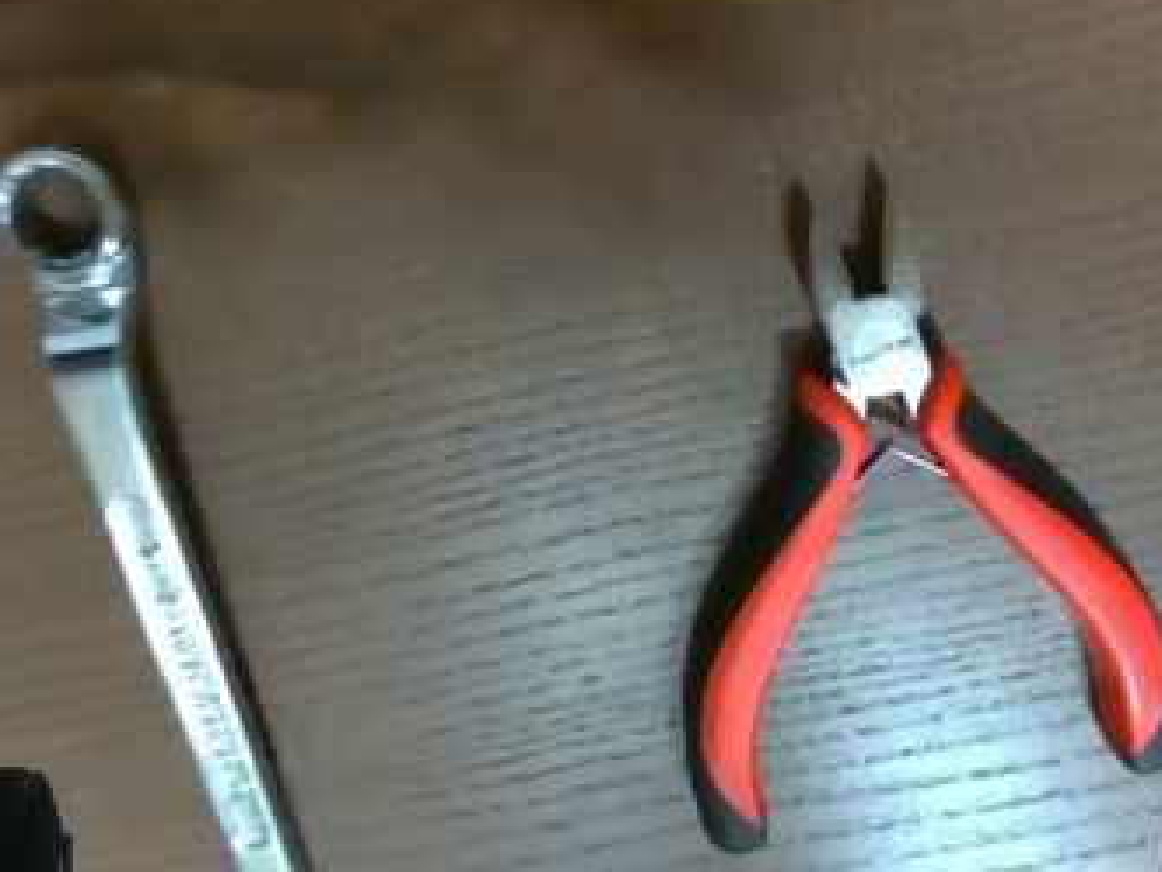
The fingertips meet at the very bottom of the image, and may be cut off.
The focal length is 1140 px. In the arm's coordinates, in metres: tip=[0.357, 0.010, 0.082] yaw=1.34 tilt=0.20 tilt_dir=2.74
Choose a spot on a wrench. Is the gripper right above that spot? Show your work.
Wrench: at (71, 243)
Going straight down, the gripper lands at: (596, 498)
Gap right in the picture ≈ -0.079 m
Gap up in the picture ≈ 0.041 m
Picture right, in the arm's axes = (cos(yaw), sin(yaw)) = (cos(1.34), sin(1.34)) = (0.229, 0.973)
Picture up, in the arm's axes = (-sin(yaw), cos(yaw)) = (-0.973, 0.229)
Move = gap right × picture right + gap up × picture up = -0.079 × (0.229, 0.973) + 0.041 × (-0.973, 0.229) = (-0.058, -0.067) m
Target = tip + move = (0.357, 0.010) + (-0.058, -0.067) = (0.299, -0.057) m
Length of the move = √((-0.058)² + (-0.067)²) = 0.089 m
Lined up (within 0.02 m)? 0.089 ≥ 0.02, so no
